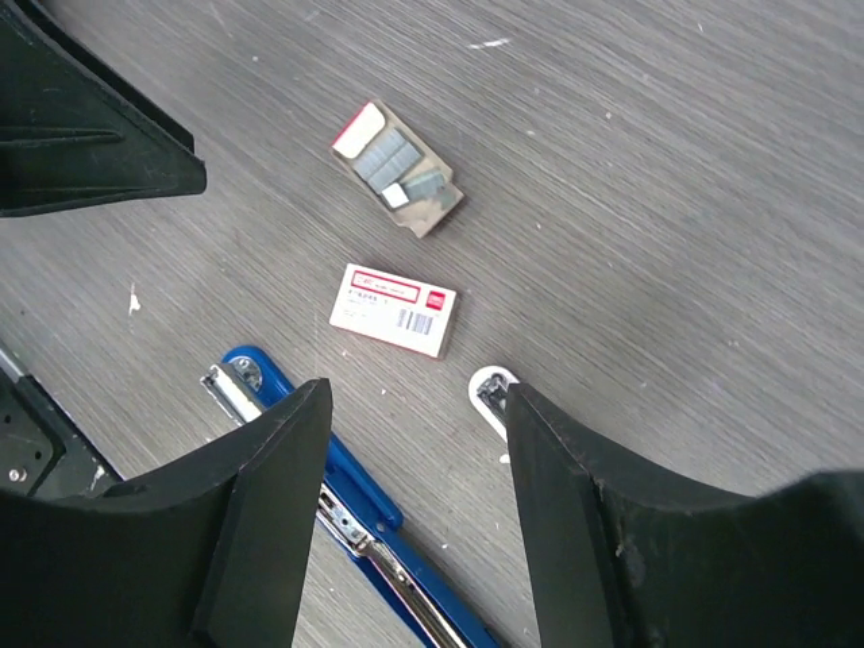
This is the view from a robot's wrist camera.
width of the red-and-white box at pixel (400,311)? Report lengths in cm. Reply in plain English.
The width of the red-and-white box at pixel (400,311) is 3.7 centimetres.
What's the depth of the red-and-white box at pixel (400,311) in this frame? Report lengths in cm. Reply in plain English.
Measured from the camera, the red-and-white box at pixel (400,311) is 29.9 centimetres away.
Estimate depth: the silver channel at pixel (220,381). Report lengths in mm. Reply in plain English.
The silver channel at pixel (220,381) has a depth from the camera of 312 millimetres.
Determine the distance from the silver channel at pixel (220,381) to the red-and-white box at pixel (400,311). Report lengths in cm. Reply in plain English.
The silver channel at pixel (220,381) and the red-and-white box at pixel (400,311) are 11.5 centimetres apart.
